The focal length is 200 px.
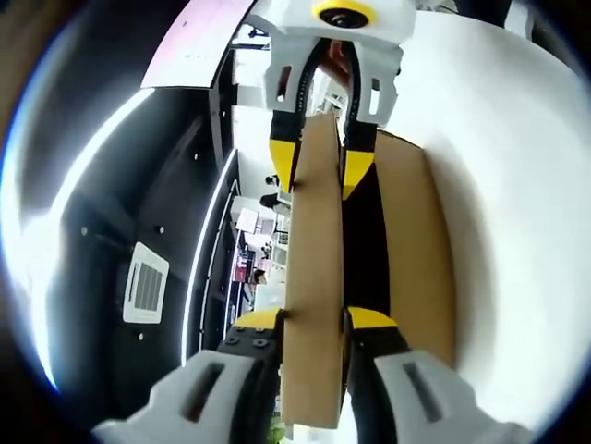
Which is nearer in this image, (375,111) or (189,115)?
(375,111)

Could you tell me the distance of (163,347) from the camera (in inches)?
83.05

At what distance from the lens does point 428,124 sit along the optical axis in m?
0.206

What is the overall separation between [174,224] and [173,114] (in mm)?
1829

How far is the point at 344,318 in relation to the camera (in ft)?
0.351

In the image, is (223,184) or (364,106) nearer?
(364,106)

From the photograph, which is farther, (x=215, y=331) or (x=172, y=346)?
(x=215, y=331)

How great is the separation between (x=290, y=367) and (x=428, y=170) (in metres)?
0.253

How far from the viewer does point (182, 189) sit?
287.6cm

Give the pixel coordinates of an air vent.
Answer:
[144, 282]

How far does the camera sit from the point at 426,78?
0.643ft

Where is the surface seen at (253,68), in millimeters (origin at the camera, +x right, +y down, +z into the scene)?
(-1343, -3742, 3462)

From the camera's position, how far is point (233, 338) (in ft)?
0.245

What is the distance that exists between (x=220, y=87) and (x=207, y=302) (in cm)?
541.6

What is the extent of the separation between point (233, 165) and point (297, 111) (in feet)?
19.277

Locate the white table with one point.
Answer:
(517, 231)

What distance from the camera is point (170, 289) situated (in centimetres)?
261.7

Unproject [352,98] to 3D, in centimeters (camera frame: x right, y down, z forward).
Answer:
(3.0, -8.8, 11.4)

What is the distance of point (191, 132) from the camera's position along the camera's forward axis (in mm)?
2819
